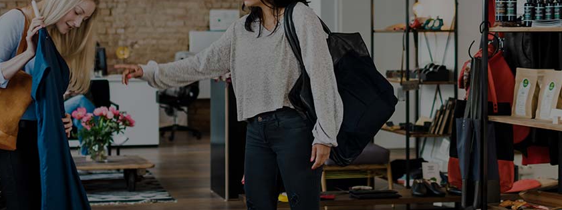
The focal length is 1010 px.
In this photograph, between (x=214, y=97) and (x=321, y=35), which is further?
(x=214, y=97)

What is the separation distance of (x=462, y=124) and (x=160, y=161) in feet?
23.3

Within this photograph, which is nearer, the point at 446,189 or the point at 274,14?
the point at 274,14

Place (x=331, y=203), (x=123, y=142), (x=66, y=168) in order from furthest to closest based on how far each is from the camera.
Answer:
(x=123, y=142)
(x=331, y=203)
(x=66, y=168)

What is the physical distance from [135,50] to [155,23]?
48cm

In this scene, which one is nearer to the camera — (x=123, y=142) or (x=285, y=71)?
(x=285, y=71)

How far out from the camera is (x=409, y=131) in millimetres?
7560

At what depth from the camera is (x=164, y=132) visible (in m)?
14.2

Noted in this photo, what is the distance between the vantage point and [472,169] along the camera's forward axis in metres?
4.04

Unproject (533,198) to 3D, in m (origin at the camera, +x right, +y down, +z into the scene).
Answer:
(1.02, 0.38, 4.05)

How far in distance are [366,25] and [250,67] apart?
27.4 ft

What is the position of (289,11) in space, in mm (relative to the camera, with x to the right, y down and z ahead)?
(29, -333, 3575)

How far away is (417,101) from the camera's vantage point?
797 cm

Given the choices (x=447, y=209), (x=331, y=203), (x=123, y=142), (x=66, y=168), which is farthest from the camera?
(x=123, y=142)

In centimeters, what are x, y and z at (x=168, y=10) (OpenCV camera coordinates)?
(-162, -137, 1470)

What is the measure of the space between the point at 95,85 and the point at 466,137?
7592mm

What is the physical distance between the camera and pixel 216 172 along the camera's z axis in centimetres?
819

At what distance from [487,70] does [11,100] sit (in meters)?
1.81

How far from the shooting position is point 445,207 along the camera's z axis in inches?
290

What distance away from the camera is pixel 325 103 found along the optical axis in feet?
11.5

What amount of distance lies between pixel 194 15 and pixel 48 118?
11.4 meters

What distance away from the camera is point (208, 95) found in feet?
48.7

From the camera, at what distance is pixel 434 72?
25.4ft
